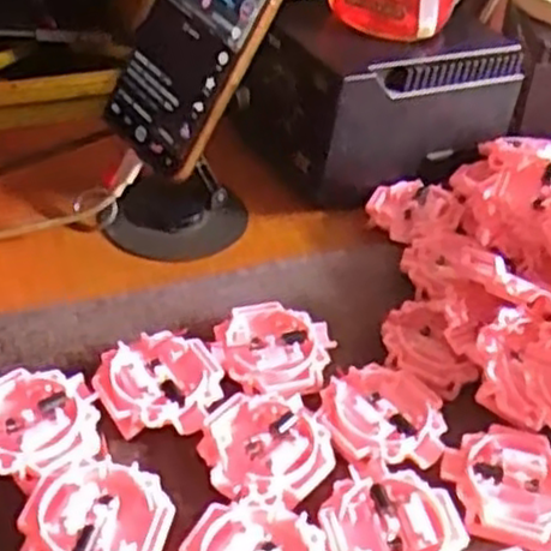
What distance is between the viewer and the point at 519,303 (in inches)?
15.72

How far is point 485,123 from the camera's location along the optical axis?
0.529 metres

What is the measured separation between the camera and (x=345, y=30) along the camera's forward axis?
1.619 ft

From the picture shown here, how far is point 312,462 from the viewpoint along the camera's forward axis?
0.353 metres

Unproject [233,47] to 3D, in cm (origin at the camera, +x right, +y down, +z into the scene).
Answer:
(-2.0, -10.7, 40.4)

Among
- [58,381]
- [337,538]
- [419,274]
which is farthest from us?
[419,274]

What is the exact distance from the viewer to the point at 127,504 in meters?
0.332

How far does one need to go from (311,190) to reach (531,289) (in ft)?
0.504

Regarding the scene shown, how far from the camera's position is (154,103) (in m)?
0.444

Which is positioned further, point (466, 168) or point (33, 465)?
point (466, 168)

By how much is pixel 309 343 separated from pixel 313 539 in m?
0.101

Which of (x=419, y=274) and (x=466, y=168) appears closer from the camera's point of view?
(x=419, y=274)

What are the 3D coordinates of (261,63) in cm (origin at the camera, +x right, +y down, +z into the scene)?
(-0.8, -12.1, 49.4)

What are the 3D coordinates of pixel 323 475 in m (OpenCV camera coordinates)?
(0.019, 0.081, 0.352)

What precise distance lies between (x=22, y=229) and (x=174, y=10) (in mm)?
140

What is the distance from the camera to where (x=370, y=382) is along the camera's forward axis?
1.283 ft

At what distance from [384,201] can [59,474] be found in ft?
0.842

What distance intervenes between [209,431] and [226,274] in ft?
0.376

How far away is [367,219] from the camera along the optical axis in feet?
1.660

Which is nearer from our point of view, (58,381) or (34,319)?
(58,381)

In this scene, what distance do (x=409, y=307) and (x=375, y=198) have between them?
101mm

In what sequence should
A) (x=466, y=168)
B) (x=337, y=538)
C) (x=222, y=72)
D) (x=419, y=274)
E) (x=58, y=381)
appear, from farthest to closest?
(x=466, y=168) → (x=419, y=274) → (x=222, y=72) → (x=58, y=381) → (x=337, y=538)

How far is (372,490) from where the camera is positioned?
1.127 feet
